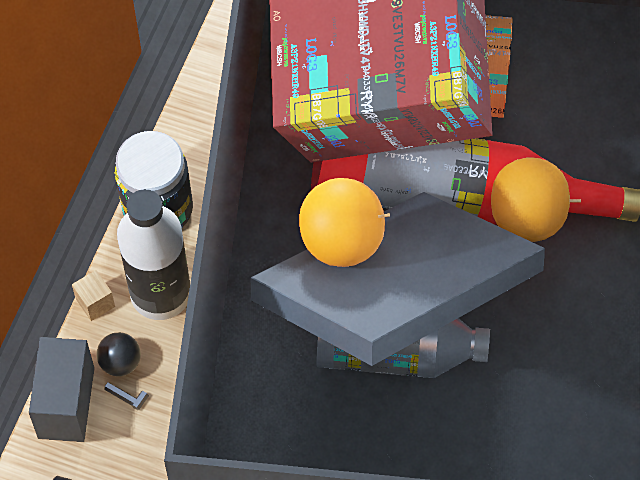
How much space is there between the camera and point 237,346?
1989 mm

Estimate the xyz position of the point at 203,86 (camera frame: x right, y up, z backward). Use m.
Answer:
(-0.113, 0.148, -2.113)

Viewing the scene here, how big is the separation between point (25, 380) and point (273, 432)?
102.7 cm

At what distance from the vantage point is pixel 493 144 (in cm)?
199.5

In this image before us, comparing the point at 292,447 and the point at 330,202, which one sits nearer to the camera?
the point at 330,202

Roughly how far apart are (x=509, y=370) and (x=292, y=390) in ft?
0.645

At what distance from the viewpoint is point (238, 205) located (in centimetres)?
205.2

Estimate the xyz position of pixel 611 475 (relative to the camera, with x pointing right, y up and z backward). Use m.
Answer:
(0.257, -0.208, -1.929)

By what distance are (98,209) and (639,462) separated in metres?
1.265

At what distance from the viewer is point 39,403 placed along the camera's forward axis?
6.235 ft

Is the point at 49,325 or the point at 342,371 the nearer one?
the point at 342,371

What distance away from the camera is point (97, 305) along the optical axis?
6.517 feet

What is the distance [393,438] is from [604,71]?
0.431 m

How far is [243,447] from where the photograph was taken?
1.946 metres

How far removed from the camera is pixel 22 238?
113.31 inches

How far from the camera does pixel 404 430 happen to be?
6.400 ft

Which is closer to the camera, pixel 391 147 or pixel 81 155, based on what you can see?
pixel 391 147
